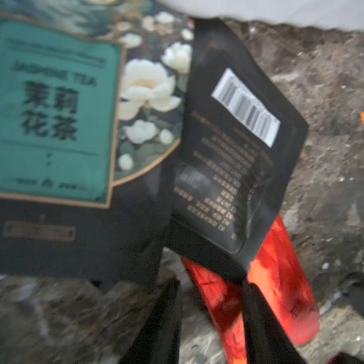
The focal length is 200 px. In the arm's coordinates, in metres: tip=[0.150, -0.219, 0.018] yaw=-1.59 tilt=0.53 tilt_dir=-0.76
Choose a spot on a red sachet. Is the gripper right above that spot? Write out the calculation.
Red sachet: at (278, 284)
Going straight down, the gripper lands at: (212, 292)
Offset right in the image ≈ 0.029 m
Offset up in the image ≈ 0.003 m
Image right, in the arm's axes = (cos(yaw), sin(yaw)) = (cos(-1.59), sin(-1.59)) = (-0.019, -1.000)
Image up, in the arm's axes = (-sin(yaw), cos(yaw)) = (1.000, -0.019)
Move = offset right × image right + offset up × image up = 0.029 × (-0.019, -1.000) + 0.003 × (1.000, -0.019) = (0.002, -0.029) m
Goal = tip + move = (0.150, -0.219) + (0.002, -0.029) = (0.152, -0.248) m
Distance to move = √(0.002² + (-0.029)²) = 0.029 m
Lined up (within 0.02 m)? 0.029 ≥ 0.02, so no
